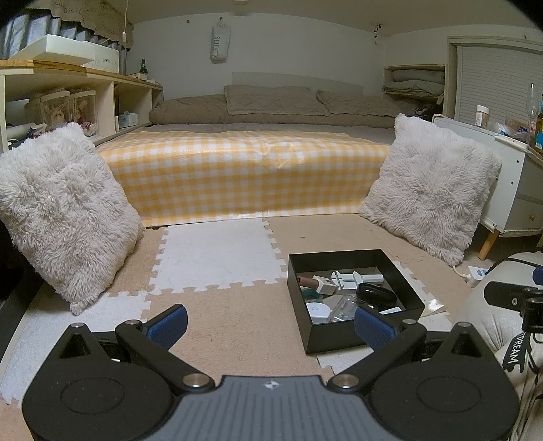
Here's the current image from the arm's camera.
I wonder if the surface at (226, 344) is further away from the camera than the surface at (400, 91). Return JSON.
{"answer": false}
I'm trying to tell which is farther from the camera, the surface at (207, 150) or the surface at (340, 327). Return JSON.
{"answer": "surface at (207, 150)"}
how far away is the surface at (228, 362) from the camera in this shot
Report lengths in metres. Return JSON.
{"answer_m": 0.340}
The surface at (353, 333) is how far from the camera? Report lengths in metres. Return JSON.
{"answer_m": 0.341}
